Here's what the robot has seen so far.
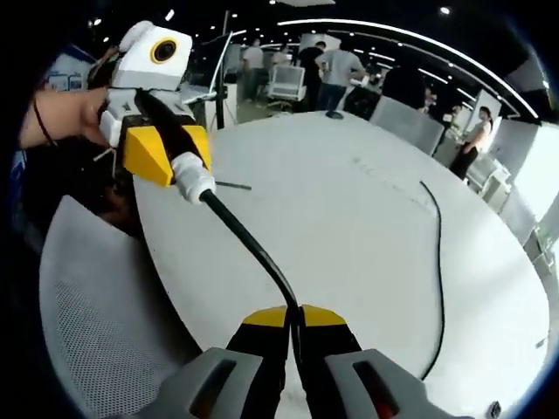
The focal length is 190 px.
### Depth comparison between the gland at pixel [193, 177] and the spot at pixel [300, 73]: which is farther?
the spot at pixel [300, 73]

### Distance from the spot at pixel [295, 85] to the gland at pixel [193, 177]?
roughly 2.89m

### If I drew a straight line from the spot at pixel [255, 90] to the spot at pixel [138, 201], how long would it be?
roughly 4.26m

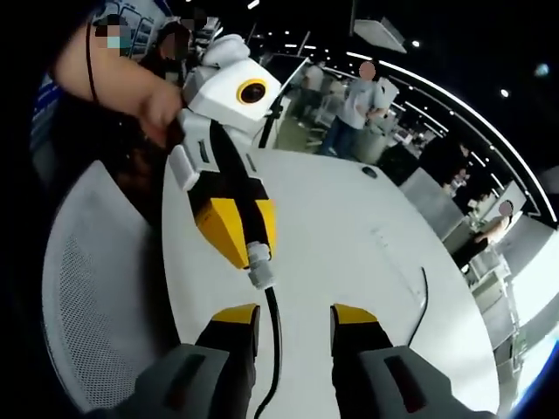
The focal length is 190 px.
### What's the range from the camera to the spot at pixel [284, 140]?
roughly 2.82m

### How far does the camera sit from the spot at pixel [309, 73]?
roughly 3.06m

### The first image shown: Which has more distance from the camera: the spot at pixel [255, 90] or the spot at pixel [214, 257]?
the spot at pixel [255, 90]

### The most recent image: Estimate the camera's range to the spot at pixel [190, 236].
roughly 0.32m

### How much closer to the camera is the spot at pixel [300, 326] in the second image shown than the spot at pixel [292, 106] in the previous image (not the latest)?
2.75m

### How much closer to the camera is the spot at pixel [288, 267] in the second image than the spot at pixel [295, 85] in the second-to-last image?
1.88m

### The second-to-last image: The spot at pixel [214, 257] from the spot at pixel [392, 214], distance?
roughly 0.38m

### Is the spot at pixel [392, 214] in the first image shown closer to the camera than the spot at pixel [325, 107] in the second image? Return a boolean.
true

